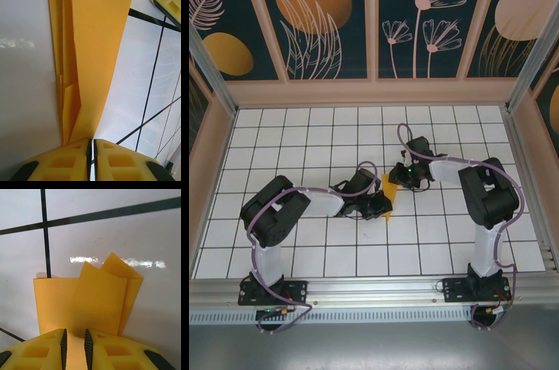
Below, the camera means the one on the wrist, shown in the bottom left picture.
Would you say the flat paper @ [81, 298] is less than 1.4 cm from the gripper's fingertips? Nope
